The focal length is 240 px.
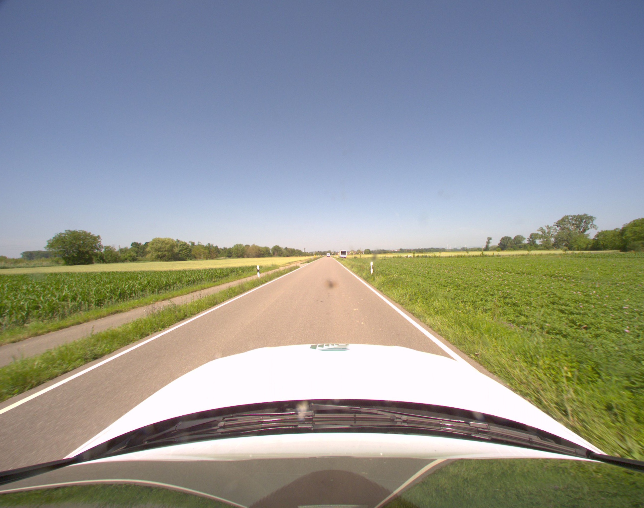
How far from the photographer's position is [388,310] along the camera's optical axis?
6.50 meters

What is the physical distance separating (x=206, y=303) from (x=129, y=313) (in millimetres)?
3356

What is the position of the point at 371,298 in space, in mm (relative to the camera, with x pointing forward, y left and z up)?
(8363, -1545, -1567)

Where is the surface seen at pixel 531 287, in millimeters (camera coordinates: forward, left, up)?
(10686, -9068, -1517)

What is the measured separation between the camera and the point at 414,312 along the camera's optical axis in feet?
20.0

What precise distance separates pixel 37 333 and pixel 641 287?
22861 millimetres

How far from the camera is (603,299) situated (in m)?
7.94

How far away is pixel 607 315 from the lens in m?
5.86

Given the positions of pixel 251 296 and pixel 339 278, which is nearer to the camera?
pixel 251 296

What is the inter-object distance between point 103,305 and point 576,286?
21.4 m

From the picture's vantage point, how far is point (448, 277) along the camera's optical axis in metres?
15.7

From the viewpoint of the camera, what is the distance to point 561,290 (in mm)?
9560

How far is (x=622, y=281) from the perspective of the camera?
1359 centimetres

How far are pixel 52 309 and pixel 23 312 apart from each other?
603 millimetres

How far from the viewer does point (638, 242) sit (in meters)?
72.4

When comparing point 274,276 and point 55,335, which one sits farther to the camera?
point 274,276

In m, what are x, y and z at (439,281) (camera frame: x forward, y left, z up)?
(12.81, -5.99, -1.50)

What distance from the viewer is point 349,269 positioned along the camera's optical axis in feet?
80.0

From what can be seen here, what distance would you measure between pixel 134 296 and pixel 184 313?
22.6ft

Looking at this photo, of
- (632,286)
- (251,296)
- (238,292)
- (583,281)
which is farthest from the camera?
(583,281)

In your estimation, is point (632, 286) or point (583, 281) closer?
point (632, 286)

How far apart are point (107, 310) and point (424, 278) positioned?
15531mm

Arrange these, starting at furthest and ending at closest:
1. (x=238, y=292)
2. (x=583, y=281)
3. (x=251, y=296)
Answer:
(x=583, y=281)
(x=238, y=292)
(x=251, y=296)
